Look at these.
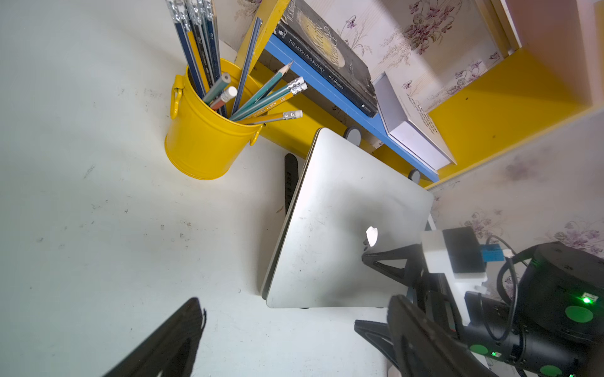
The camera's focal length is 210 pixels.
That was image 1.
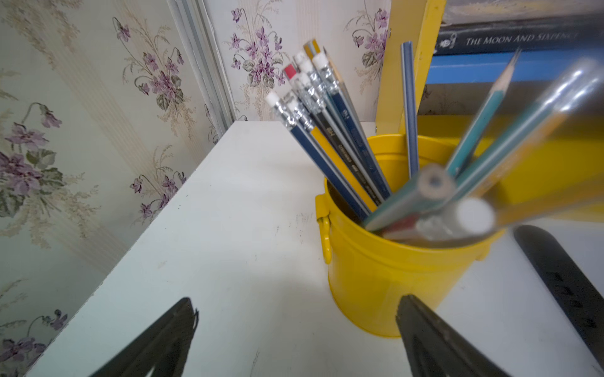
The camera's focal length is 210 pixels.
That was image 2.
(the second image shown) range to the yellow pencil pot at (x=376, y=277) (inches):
5
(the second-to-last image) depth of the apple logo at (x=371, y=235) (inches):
12
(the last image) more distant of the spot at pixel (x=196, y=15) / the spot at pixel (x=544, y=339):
spot at pixel (x=196, y=15)
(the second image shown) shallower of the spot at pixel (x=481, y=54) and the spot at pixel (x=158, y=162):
spot at pixel (x=481, y=54)
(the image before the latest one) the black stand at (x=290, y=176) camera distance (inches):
16
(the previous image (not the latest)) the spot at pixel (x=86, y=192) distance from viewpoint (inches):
8
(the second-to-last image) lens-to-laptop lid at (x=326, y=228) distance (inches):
11
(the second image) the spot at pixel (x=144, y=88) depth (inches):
13
